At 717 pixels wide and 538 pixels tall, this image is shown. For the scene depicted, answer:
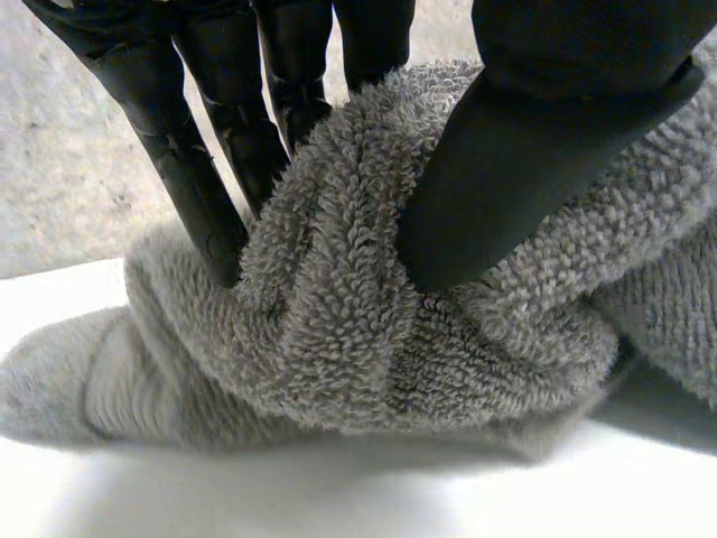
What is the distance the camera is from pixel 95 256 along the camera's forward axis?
55.7 cm

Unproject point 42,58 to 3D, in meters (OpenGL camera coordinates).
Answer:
(-0.361, 0.244, -0.496)

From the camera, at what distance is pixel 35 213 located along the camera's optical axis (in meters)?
0.507

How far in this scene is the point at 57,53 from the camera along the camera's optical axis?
19.92 inches

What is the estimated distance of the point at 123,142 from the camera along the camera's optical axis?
0.567 meters

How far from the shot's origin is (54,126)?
0.511 m

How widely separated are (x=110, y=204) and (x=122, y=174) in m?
0.043

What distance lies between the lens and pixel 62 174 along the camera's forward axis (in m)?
0.522

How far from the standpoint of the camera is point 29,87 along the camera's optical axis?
491 mm

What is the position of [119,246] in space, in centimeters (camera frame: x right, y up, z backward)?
(-31.7, 3.5, -57.6)

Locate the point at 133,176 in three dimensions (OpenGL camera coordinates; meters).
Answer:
(-0.300, 0.128, -0.580)

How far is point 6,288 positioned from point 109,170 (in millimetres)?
183

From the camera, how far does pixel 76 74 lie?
52.1 cm

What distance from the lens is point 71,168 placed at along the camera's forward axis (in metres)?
0.528
